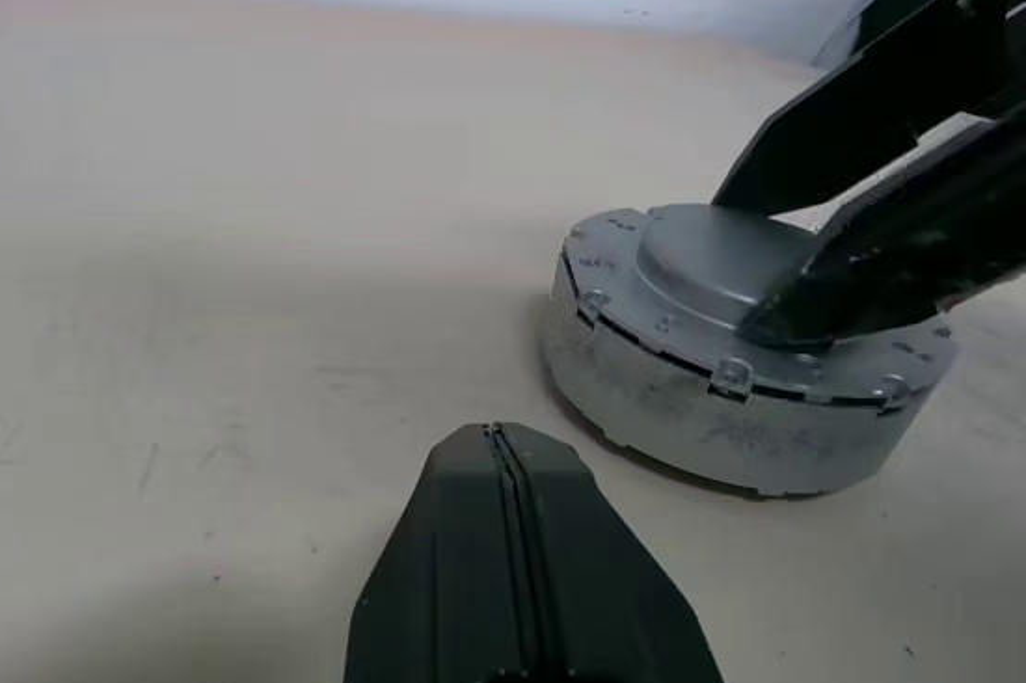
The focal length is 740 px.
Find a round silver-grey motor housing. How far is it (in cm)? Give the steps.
Pixel: (656, 289)
Endpoints: (553, 286), (921, 409)
Apparent span = √((921 - 553)² + (409 - 286)²) = 388 px
Physical span ≈ 8.2 cm
Distance from the camera = focal length · physical span / apparent span = 740 · 8.2 / 388 = 15.6 cm
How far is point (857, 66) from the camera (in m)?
0.179
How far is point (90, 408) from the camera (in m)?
0.155
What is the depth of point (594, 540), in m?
0.069
